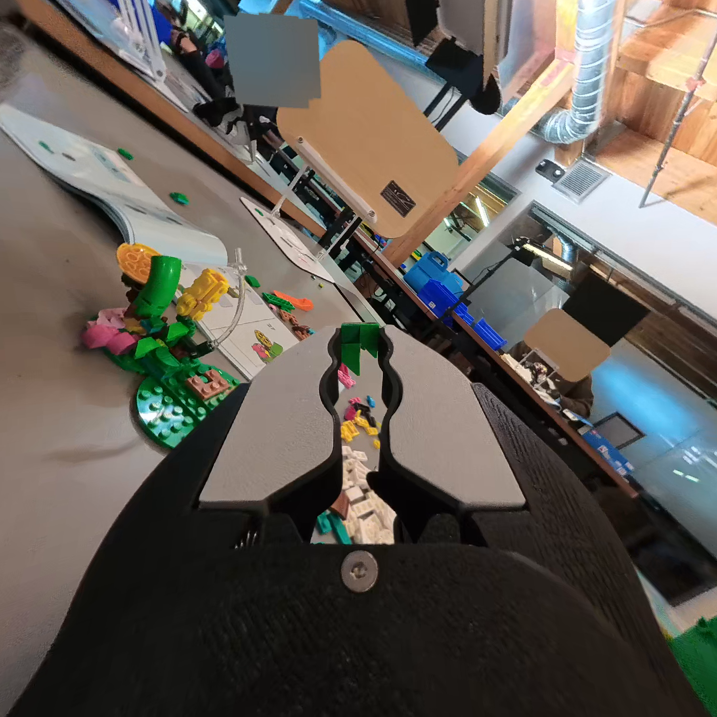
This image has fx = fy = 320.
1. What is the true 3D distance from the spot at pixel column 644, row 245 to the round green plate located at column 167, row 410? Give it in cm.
Roughly 441.4 centimeters in a straight line.
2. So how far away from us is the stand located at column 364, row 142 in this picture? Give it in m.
Somewhere near 0.627 meters.
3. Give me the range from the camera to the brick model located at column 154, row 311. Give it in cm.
18.8 centimeters.
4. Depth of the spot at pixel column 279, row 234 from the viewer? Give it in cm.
Approximately 66.4 centimeters.
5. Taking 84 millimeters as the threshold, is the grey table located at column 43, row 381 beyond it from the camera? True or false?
True
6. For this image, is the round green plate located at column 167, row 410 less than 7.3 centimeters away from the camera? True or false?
False
